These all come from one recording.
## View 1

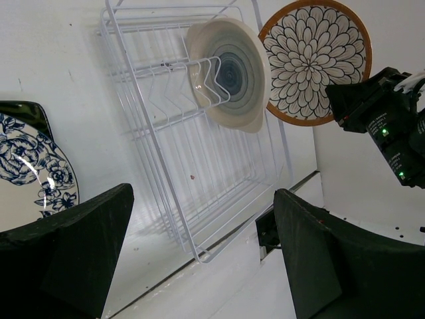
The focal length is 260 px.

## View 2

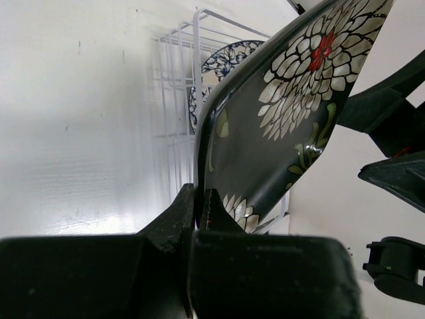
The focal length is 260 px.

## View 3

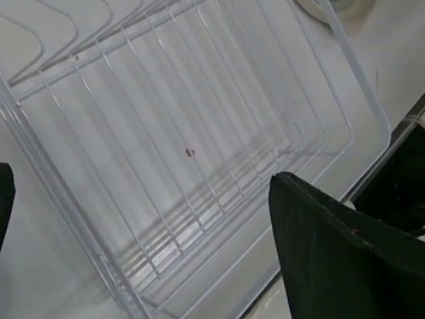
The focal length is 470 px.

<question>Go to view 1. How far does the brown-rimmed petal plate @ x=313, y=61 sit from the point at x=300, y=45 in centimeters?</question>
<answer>~3.6 cm.</answer>
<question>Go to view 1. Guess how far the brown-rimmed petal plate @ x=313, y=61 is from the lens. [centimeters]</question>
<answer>~44.2 cm.</answer>
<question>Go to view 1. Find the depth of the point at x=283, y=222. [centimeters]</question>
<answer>~12.7 cm.</answer>
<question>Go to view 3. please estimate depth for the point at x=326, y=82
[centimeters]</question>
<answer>~61.3 cm.</answer>
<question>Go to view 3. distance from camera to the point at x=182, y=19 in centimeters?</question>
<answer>~48.3 cm.</answer>
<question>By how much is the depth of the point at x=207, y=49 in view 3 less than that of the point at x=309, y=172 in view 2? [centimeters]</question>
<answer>44.5 cm.</answer>
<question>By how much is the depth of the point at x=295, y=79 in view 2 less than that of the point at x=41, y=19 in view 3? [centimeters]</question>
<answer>21.9 cm.</answer>
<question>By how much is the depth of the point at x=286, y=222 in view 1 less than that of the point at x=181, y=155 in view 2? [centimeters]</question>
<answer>36.8 cm.</answer>
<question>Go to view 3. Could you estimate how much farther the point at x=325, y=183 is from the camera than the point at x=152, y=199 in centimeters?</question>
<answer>~14.8 cm.</answer>
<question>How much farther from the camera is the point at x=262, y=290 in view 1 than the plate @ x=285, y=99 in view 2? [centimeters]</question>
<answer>53.4 cm.</answer>
